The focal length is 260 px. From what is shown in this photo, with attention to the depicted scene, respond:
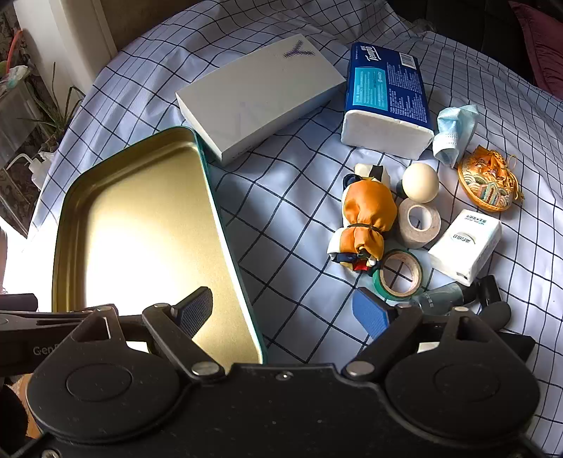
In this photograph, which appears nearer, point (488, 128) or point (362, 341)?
point (362, 341)

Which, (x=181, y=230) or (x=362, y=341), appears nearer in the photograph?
(x=362, y=341)

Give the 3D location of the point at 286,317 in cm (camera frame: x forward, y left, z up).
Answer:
(21.9, -0.2, -7.4)

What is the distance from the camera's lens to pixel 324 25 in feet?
1.475

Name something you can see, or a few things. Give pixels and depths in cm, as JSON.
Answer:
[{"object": "checked blue-white cloth", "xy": [289, 225], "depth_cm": 25.7}, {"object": "white ball", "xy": [420, 183], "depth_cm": 21.8}]

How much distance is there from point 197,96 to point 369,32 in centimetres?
54.9

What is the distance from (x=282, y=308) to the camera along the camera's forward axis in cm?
22.4

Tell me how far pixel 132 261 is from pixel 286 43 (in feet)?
1.024

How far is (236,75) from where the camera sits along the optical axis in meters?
0.251

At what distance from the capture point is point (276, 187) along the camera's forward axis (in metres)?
0.264

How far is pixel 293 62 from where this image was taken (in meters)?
0.266

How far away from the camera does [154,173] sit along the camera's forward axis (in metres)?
0.297

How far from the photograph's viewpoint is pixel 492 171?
21.6 cm

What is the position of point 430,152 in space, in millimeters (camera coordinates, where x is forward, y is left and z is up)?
(278, -181, 98)

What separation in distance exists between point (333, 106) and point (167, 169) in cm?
23.2

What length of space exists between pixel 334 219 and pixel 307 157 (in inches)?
3.21

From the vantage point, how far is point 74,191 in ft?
0.893
